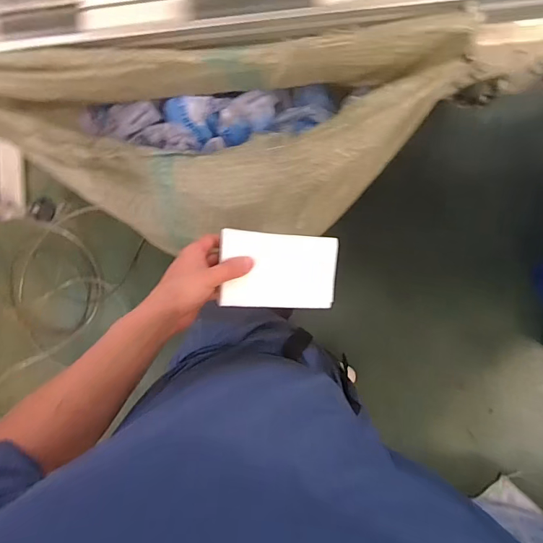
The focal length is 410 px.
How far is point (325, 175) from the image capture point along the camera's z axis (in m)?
0.689

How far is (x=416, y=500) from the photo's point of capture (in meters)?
0.390

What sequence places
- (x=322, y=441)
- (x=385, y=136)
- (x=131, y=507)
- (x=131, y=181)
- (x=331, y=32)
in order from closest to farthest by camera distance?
(x=131, y=507) → (x=322, y=441) → (x=331, y=32) → (x=385, y=136) → (x=131, y=181)

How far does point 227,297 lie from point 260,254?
0.065m

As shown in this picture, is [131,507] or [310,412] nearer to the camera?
[131,507]

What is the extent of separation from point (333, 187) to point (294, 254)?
0.286m

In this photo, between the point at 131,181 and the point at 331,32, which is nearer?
the point at 331,32

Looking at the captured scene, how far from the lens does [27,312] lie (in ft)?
5.314

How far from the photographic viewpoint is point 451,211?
148.5cm

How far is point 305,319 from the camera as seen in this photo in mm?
1466

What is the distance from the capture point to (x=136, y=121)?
0.813m

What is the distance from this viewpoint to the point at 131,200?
2.454 ft

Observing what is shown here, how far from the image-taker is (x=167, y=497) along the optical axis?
264 mm

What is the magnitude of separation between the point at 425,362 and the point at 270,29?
1296 millimetres

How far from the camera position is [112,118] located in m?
0.833

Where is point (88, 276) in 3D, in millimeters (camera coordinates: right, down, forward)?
(-705, 21, 1577)

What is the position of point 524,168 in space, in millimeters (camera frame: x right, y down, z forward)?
(821, -334, 1328)

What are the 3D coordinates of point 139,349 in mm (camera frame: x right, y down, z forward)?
(-140, 83, 436)

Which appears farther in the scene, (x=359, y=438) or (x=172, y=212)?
(x=172, y=212)

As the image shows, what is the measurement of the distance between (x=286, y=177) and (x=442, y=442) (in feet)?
3.979

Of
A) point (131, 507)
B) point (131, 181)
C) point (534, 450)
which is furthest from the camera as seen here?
point (534, 450)

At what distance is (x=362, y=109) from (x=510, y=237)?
101.3 cm

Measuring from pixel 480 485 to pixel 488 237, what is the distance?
2.747 feet
